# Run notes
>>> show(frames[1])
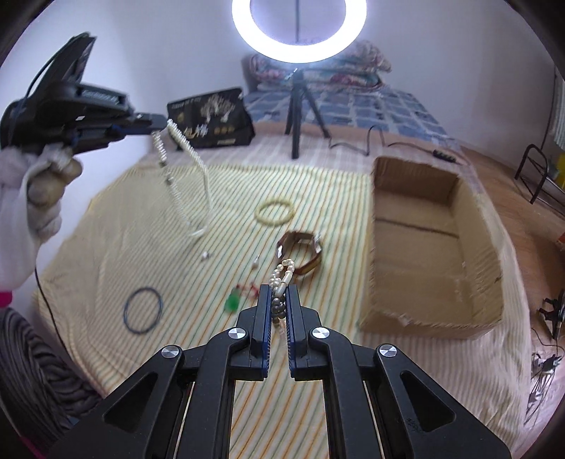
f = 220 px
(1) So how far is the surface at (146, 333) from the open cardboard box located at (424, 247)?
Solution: ~0.388 m
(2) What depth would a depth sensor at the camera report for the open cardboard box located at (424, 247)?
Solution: ~0.254 m
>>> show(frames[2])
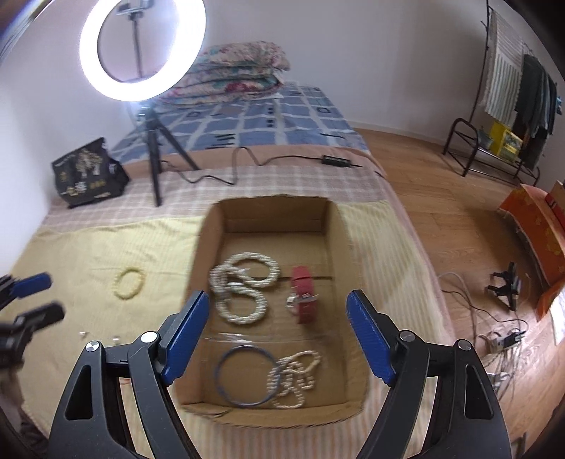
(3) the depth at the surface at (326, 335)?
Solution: ~0.223 m
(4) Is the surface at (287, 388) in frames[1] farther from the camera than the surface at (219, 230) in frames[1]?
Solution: no
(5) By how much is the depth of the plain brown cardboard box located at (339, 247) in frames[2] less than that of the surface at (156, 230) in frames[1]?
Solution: 0.073 m
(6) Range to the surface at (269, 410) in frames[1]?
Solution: ~0.159 m
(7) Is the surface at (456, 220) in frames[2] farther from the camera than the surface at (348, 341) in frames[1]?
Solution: yes
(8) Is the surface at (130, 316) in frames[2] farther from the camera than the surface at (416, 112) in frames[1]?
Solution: no
